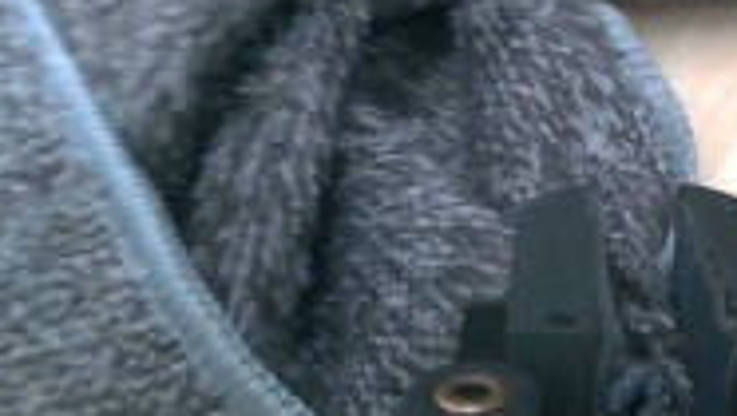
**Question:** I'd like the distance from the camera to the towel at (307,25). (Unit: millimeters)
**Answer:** 161 mm

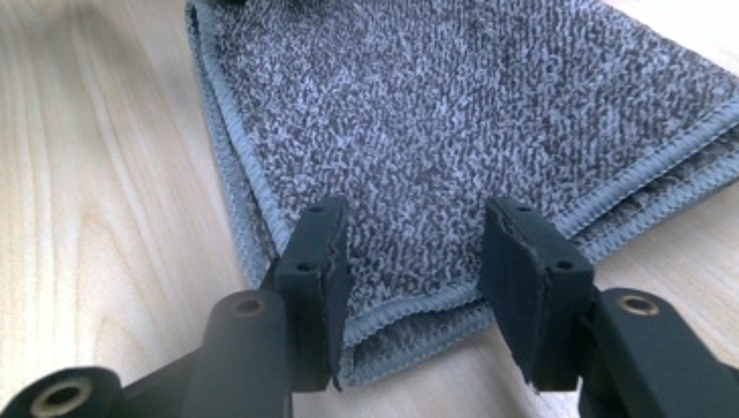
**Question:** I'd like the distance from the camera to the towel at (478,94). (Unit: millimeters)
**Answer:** 126 mm

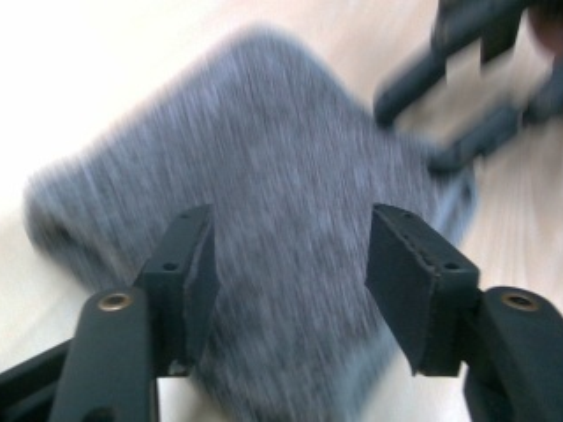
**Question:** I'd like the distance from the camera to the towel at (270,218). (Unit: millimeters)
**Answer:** 123 mm

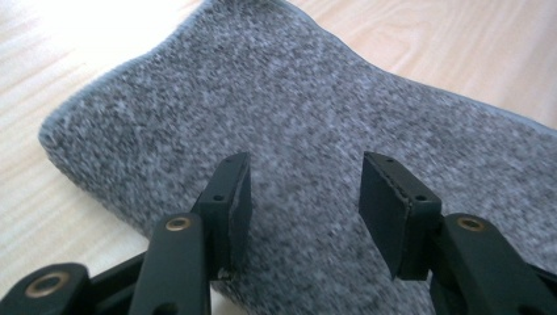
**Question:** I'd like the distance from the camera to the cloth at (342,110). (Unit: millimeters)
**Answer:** 149 mm

